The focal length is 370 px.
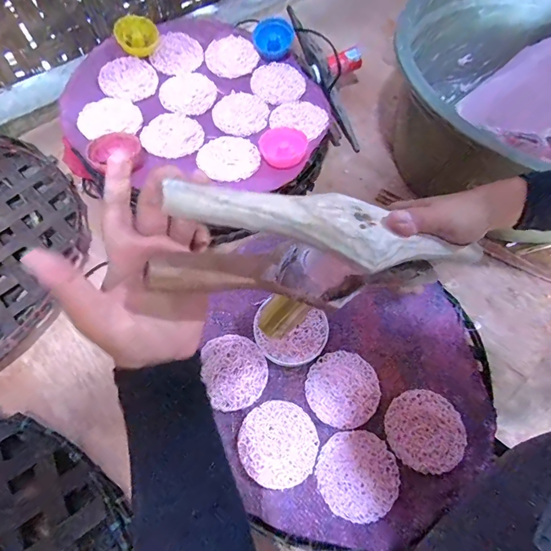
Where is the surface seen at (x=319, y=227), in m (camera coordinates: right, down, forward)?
(0.029, -0.032, 0.242)

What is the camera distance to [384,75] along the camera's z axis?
2.177ft

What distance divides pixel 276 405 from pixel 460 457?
0.627ft

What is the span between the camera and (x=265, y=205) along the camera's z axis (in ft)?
0.747

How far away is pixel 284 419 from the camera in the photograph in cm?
39.1

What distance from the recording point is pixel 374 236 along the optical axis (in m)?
0.261

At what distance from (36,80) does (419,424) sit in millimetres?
817

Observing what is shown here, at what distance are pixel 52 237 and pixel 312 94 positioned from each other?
1.362ft

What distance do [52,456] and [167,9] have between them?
78.6 cm

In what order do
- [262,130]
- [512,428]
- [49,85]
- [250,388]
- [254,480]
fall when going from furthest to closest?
[512,428] > [49,85] > [262,130] > [250,388] > [254,480]

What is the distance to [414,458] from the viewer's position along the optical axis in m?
0.375

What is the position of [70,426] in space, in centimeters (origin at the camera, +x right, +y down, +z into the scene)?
(-21.8, 16.0, 39.5)

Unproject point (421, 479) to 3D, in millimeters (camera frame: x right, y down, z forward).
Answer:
(144, 201, 366)

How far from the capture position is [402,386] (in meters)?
0.416

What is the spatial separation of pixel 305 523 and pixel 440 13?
2.311ft

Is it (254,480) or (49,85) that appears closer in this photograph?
(254,480)

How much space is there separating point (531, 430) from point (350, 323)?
108.6cm

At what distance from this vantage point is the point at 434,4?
21.80 inches

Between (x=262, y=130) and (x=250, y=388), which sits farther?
(x=262, y=130)

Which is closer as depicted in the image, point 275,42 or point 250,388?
point 250,388

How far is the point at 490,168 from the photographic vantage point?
17.38 inches

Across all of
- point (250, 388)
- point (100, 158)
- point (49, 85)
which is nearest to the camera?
point (250, 388)

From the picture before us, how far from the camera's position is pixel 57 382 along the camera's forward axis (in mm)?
424
